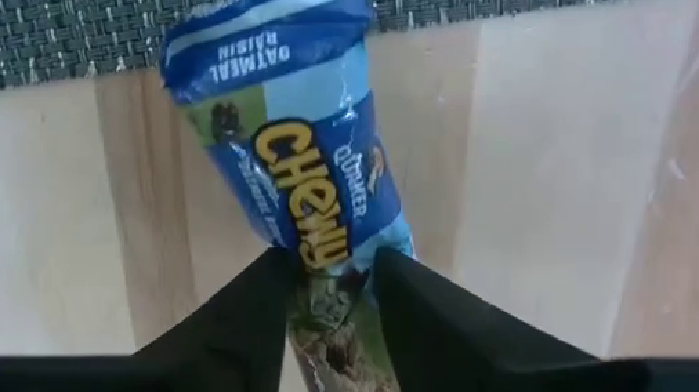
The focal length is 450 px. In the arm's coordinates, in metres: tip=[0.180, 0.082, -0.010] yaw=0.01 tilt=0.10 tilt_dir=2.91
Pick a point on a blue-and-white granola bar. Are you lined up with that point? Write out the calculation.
Blue-and-white granola bar: pixel (290, 116)
Going straight down, the gripper lands at: (336, 264)
Offset right in the picture ~ -0.010 m
Offset up in the picture ~ 0.039 m
Picture right, in the arm's axes = (cos(yaw), sin(yaw)) = (cos(0.01), sin(0.01)) = (1.000, 0.010)
Picture up, in the arm's axes = (-sin(yaw), cos(yaw)) = (-0.010, 1.000)
Move = offset right * picture right + offset up * picture up = -0.010 * (1.000, 0.010) + 0.039 * (-0.010, 1.000) = (-0.010, 0.039) m
Goal = tip + move = (0.180, 0.082) + (-0.010, 0.039) = (0.170, 0.121) m
Distance to move = sqrt((-0.010)**2 + 0.039**2) = 0.040 m
Lined up (within 0.02 m)? 0.040 >= 0.02, so no
